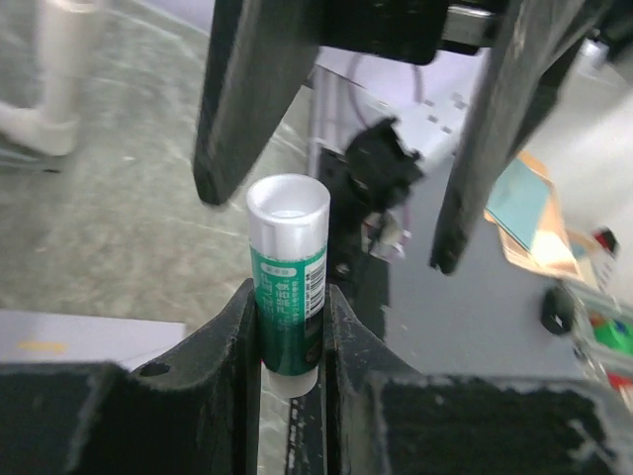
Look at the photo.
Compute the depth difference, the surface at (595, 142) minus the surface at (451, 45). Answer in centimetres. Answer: It's 96.1 cm deeper.
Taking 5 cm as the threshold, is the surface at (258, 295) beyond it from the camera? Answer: Yes.
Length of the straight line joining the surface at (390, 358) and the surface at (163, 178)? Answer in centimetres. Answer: 43.3 cm
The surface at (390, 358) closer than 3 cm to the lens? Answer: No.
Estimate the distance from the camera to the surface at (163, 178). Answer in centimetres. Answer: That's 46.7 cm.
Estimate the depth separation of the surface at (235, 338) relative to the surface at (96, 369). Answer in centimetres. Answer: Depth difference is 5.4 cm.
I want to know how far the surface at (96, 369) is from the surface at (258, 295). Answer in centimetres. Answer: Roughly 7.5 cm in a straight line.
